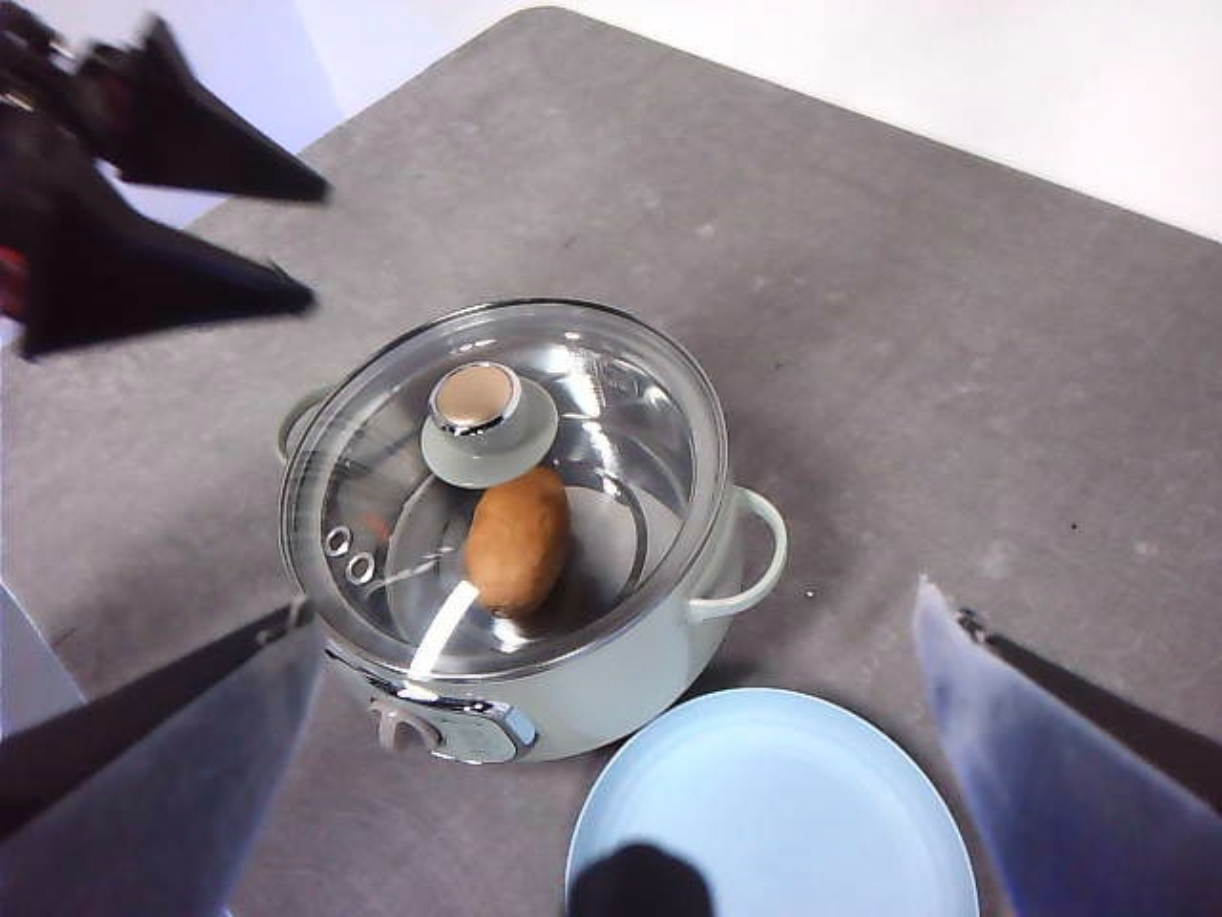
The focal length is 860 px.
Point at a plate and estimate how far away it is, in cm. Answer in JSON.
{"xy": [795, 807], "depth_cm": 46.3}
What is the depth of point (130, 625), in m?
0.58
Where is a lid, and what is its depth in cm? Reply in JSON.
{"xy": [379, 497], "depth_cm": 51.9}
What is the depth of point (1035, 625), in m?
0.51
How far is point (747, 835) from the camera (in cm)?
45.9
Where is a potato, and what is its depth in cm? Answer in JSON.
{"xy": [516, 553], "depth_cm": 46.1}
